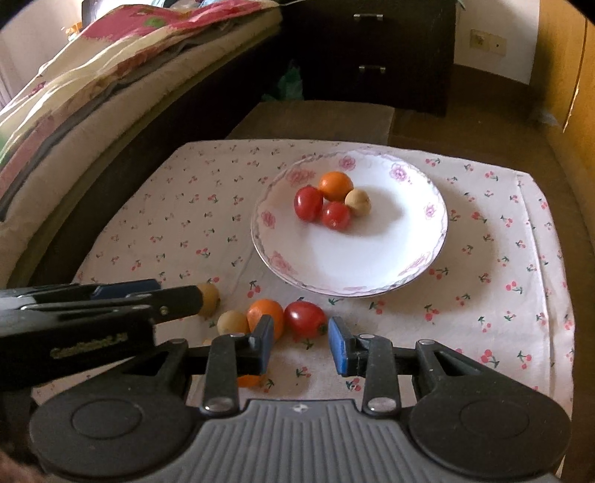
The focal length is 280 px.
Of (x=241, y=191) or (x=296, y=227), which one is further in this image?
(x=241, y=191)

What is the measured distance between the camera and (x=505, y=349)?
0.179 m

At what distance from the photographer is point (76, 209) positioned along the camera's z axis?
1.033 ft

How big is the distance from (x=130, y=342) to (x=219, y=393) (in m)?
0.058

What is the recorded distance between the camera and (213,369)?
0.239 feet

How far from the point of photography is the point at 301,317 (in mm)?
212

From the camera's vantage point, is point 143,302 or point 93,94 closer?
point 143,302

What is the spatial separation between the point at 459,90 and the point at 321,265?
1231 mm

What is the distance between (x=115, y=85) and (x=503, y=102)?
4.637 ft

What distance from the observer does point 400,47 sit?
0.666m

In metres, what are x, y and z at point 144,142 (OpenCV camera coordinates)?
(-0.276, -0.205, 0.405)

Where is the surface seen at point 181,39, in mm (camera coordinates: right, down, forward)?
(-249, -459, 406)

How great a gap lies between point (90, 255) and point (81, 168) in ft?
0.441

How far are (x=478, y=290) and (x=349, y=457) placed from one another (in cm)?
23.3

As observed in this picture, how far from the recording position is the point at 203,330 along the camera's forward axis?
0.245m

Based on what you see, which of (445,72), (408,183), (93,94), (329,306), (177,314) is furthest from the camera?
(445,72)

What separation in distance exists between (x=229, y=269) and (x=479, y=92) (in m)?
1.350

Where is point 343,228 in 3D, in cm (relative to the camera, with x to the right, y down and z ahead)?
(4.2, -2.9, 26.5)

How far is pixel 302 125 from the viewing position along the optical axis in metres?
0.432

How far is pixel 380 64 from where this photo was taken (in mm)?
747

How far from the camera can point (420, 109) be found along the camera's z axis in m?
0.836

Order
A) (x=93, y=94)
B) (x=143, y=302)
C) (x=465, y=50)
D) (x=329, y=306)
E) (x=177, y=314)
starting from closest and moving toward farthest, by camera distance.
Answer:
(x=143, y=302), (x=177, y=314), (x=329, y=306), (x=93, y=94), (x=465, y=50)

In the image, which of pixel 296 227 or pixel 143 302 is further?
pixel 296 227
